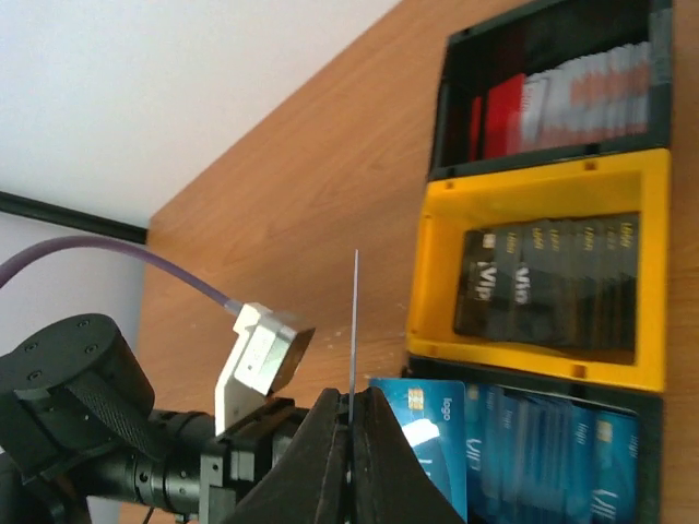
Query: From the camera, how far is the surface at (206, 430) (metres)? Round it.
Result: 0.25
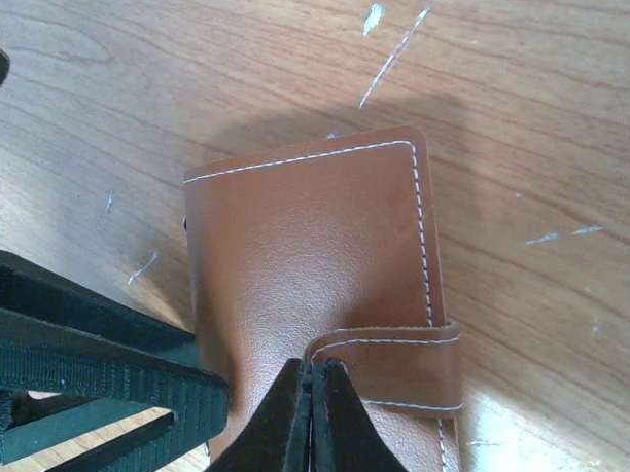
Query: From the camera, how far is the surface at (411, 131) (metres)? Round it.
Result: 0.09
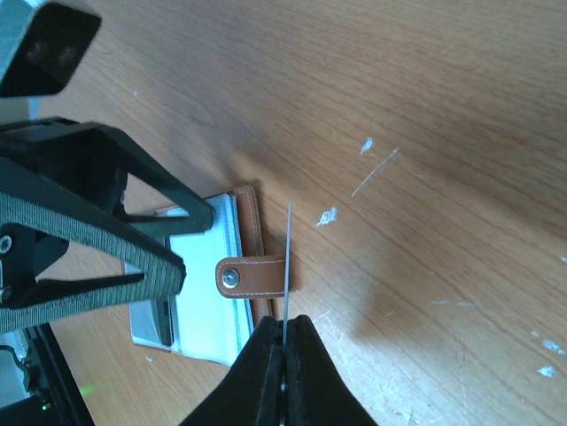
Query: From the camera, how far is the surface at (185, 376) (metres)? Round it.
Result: 0.25
